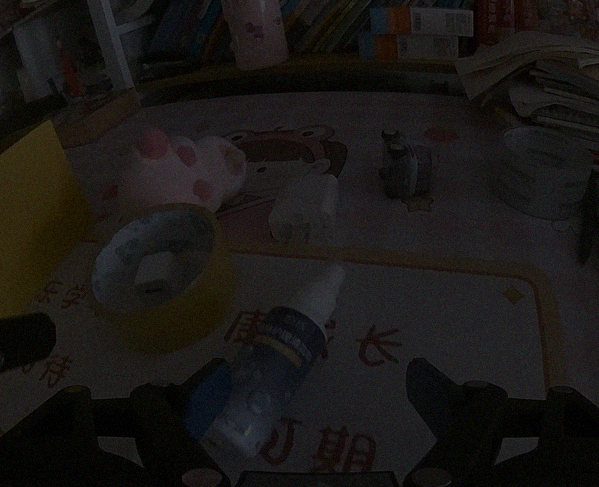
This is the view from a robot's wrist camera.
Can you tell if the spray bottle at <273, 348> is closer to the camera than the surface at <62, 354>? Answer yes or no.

Yes.

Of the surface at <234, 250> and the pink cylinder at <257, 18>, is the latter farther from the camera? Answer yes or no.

Yes.

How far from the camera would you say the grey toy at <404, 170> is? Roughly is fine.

0.28 m.

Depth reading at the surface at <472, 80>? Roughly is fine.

0.36 m.

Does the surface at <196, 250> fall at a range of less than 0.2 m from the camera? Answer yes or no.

No.

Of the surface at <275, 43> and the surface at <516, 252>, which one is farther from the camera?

The surface at <275, 43>.

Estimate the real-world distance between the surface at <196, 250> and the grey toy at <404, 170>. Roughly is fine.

0.16 m.

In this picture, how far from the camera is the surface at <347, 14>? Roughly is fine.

0.55 m.

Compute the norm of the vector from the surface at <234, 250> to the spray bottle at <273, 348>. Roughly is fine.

0.13 m.

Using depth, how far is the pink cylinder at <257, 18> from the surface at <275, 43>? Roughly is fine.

0.05 m.

